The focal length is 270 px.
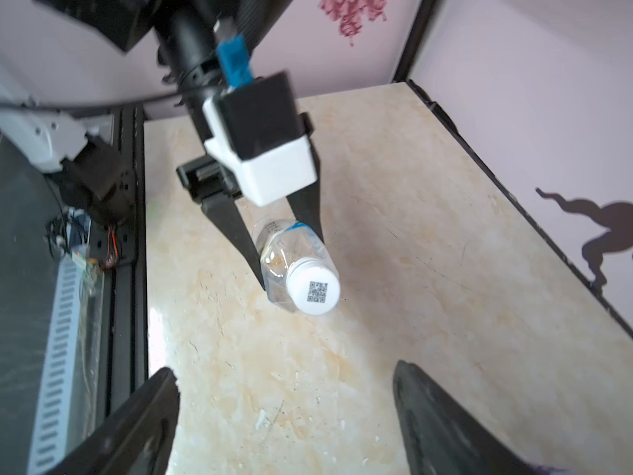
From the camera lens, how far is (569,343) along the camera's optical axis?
1.482 ft

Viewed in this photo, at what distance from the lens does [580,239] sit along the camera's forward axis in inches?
21.28

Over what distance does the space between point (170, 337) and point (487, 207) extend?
0.62m

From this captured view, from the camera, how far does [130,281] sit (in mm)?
394

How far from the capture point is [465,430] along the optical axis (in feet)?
0.23

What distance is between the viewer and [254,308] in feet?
1.32

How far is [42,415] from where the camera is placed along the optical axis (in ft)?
0.98

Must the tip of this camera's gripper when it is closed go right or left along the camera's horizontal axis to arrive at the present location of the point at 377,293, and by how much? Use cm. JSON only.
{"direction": "right", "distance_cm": 10.5}

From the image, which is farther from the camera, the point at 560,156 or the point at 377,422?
the point at 560,156

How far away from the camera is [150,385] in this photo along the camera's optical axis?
7.9 cm

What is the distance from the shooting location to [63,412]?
303 mm

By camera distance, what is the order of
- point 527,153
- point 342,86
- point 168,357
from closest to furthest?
point 168,357, point 527,153, point 342,86

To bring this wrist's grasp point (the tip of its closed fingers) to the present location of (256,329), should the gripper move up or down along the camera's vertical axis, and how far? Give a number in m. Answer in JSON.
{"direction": "down", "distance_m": 0.079}

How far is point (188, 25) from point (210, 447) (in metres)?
0.40

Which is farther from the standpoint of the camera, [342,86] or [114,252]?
[342,86]

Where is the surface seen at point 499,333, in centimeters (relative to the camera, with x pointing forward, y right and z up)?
(44.2, 27.2, -13.5)

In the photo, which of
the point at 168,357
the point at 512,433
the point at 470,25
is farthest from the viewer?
the point at 470,25

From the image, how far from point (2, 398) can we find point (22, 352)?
0.166ft

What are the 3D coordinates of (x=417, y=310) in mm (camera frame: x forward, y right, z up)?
(442, 154, -105)

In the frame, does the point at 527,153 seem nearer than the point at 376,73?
Yes

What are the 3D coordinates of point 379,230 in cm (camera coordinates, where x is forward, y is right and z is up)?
(50.8, 11.4, 1.3)

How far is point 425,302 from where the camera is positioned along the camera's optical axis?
0.45 metres

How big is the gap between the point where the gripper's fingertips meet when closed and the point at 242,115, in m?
0.09

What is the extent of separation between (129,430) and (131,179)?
53.8 cm

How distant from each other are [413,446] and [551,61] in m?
0.69

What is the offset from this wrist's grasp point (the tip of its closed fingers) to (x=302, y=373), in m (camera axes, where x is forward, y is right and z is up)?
(0.275, -0.011, -0.126)

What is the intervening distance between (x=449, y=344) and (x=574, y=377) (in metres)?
0.17
